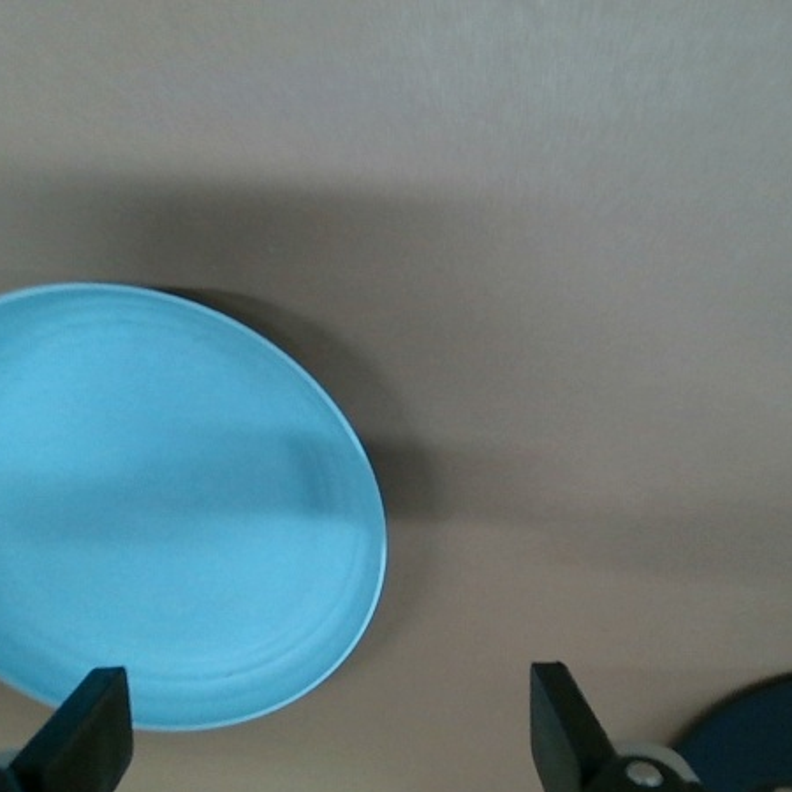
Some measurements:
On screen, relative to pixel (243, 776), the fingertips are higher.
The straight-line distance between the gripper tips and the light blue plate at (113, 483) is 6 in.
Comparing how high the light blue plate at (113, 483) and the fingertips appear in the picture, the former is higher.
